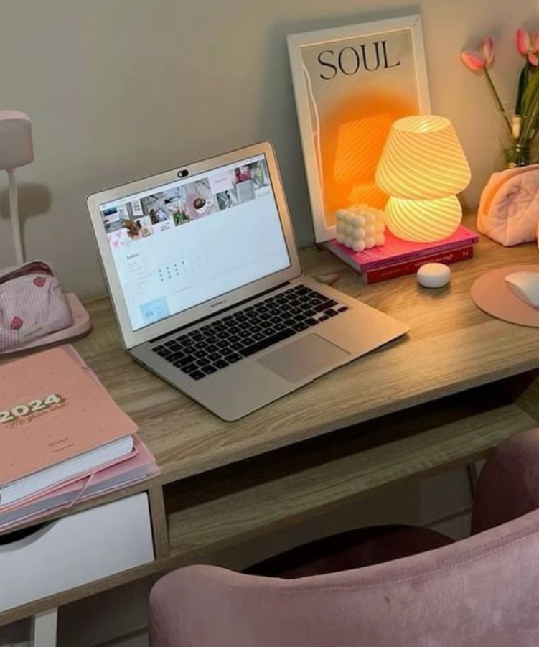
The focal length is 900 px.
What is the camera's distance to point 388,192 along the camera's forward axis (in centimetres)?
152

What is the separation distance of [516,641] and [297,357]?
0.54m

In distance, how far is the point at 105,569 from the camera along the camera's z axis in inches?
43.4

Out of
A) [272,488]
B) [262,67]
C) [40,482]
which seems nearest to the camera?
[40,482]

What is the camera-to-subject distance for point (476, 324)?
4.35 feet

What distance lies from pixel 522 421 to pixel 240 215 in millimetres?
530

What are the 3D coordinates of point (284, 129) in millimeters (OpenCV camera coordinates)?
(26, -335, 1562)

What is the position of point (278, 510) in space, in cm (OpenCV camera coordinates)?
(1, 25, 120)

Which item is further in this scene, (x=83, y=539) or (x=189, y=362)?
(x=189, y=362)

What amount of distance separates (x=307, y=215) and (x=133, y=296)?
47 centimetres

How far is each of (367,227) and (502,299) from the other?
258 mm

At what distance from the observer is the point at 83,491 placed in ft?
3.40

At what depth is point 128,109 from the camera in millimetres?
1427

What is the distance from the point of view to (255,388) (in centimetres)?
119

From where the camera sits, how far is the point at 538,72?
1594 millimetres

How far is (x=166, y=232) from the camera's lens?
51.8 inches

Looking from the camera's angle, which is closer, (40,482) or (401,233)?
(40,482)

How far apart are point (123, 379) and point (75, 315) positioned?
0.60ft

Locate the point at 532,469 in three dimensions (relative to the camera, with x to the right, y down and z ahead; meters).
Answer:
(0.32, 0.18, 1.10)

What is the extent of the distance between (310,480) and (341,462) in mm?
58

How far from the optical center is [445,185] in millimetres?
1476

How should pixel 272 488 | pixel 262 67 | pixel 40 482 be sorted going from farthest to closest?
1. pixel 262 67
2. pixel 272 488
3. pixel 40 482

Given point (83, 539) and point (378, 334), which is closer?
point (83, 539)
